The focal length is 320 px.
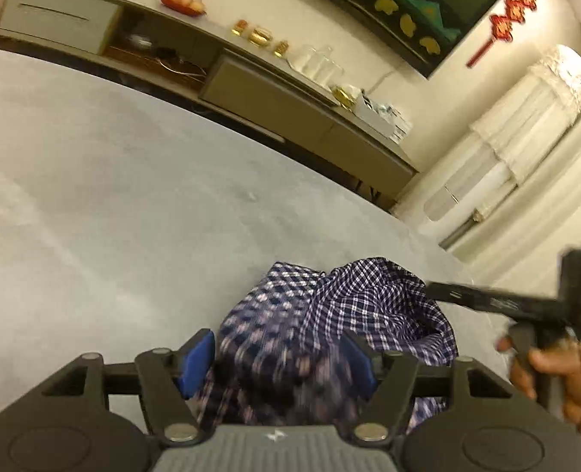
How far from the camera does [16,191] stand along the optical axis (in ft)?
0.54

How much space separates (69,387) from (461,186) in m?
2.00

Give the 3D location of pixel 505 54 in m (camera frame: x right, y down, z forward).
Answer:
(1.336, -1.167, 1.444)

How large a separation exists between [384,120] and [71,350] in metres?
1.81

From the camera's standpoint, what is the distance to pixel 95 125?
26.5cm

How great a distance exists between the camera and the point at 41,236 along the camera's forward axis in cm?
16.2

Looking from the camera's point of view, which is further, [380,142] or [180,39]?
[380,142]

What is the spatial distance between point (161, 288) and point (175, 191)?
10.8cm

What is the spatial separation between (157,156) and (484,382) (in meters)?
0.31

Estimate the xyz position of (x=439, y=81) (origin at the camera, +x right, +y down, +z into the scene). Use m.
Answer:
(0.868, -0.918, 1.587)

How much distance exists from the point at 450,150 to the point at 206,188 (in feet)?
6.78

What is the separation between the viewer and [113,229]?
0.675 feet

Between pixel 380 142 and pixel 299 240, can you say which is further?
pixel 380 142

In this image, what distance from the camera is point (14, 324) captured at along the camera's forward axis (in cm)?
11.9

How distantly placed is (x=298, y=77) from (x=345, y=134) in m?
0.35

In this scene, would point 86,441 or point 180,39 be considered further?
point 180,39

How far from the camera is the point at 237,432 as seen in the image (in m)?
0.06

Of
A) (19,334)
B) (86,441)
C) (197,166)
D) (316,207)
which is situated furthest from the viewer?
(316,207)

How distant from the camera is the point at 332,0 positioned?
3.981 feet

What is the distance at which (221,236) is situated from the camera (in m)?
0.27

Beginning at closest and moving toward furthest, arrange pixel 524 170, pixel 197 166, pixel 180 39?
pixel 197 166
pixel 180 39
pixel 524 170

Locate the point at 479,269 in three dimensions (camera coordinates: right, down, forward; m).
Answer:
(1.173, 0.181, 1.755)

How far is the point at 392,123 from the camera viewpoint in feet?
5.66
